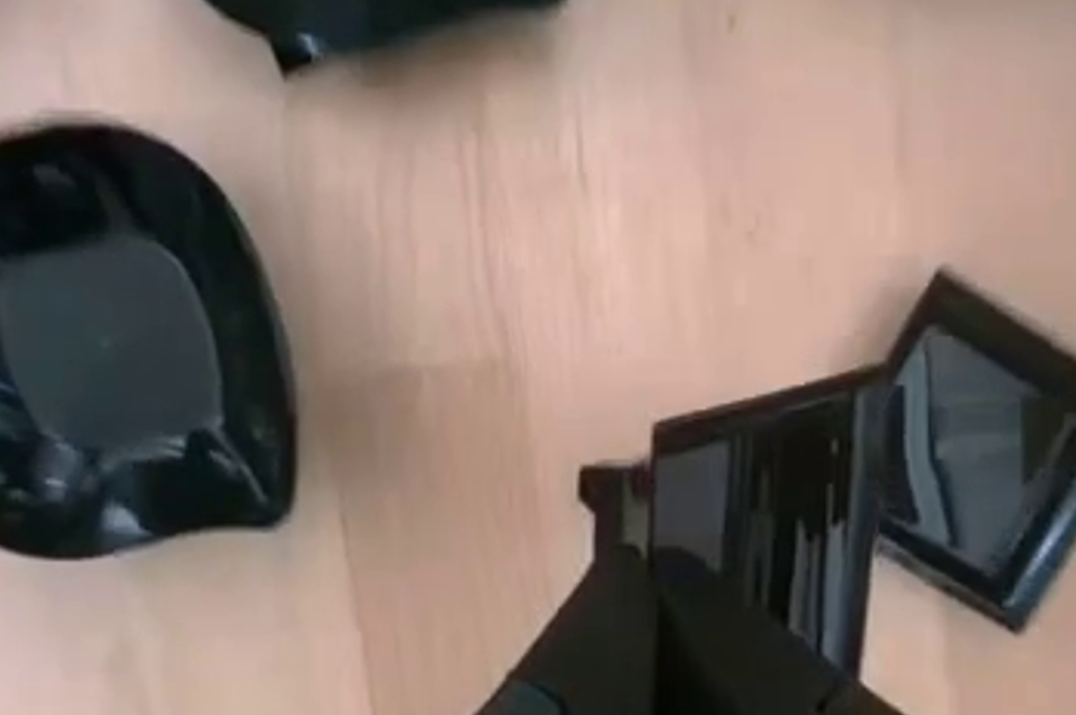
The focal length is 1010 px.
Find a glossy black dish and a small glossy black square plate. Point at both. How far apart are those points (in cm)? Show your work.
Glossy black dish: at (60, 291), depth ≈ 22.3 cm
Small glossy black square plate: at (1012, 426), depth ≈ 23.6 cm
Offset across the image ≈ 22.1 cm
Depth offset = 23.6 − 22.3 = 1.3 cm
Total distance = √(offset across the image² + depth offset²) = √(22.1² + 1.3²) = 22.1 cm
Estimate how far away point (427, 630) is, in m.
0.240
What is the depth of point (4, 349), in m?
0.223
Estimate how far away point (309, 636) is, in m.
0.239
